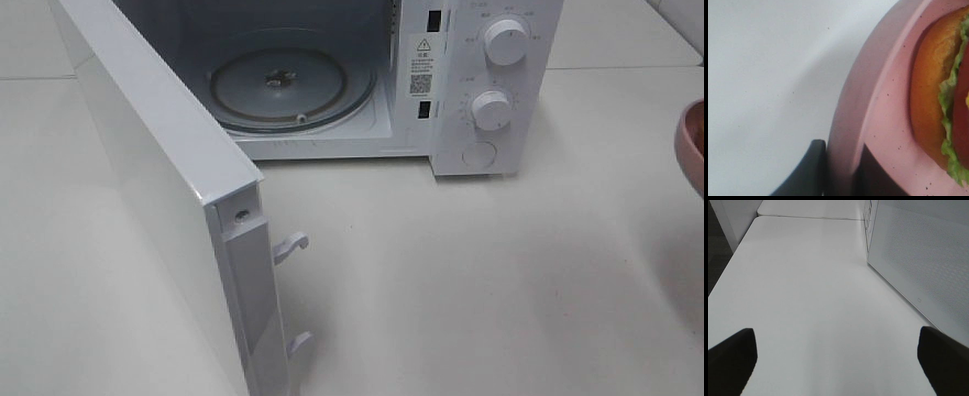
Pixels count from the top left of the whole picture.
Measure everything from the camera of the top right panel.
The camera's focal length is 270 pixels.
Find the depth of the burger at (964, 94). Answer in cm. 12.5 centimeters
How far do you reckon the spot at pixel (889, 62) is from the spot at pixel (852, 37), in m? 0.248 meters
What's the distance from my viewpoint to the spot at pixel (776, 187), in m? 0.282 meters
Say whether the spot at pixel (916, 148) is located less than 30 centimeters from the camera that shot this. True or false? True
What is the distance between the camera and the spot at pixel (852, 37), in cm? 32.6 centimeters
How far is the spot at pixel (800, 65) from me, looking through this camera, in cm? 28.7 centimeters
